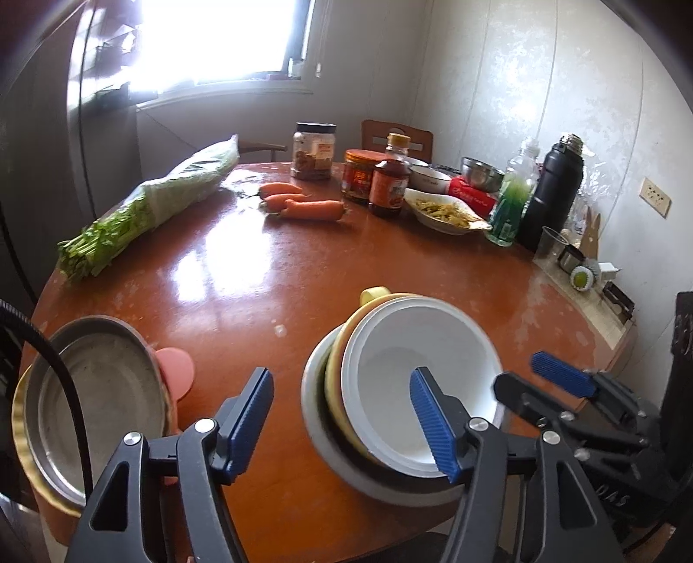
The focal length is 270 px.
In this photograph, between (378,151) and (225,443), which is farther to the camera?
(378,151)

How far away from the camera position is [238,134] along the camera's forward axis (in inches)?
42.40

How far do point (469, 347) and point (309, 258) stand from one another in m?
0.226

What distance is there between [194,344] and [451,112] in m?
1.458

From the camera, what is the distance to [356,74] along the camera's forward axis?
103.5 cm

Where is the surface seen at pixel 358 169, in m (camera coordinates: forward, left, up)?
(0.458, -0.028, 0.252)

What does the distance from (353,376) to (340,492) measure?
0.088 metres

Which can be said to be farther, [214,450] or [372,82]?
[372,82]

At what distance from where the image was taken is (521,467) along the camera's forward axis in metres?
0.059

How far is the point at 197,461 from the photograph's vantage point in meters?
0.055

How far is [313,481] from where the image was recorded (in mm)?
147

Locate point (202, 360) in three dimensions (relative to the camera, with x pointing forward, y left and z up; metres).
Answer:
(0.200, 0.120, -0.049)

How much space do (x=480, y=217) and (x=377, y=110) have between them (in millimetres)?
1157

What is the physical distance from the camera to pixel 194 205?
1.375ft

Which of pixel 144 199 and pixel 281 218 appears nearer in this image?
pixel 144 199

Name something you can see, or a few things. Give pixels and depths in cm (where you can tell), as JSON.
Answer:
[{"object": "yellow bowl", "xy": [373, 296]}, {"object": "sauce bottle", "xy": [390, 182], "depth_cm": 41.3}, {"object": "round brown table", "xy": [259, 282], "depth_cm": 28.3}, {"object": "black flask", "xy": [550, 191], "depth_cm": 39.8}, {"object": "white bowl", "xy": [403, 347], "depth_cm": 18.4}, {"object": "grey plate", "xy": [313, 399], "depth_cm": 14.9}]

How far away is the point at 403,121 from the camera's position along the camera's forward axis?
4.321 ft

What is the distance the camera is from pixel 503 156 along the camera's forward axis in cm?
85.4
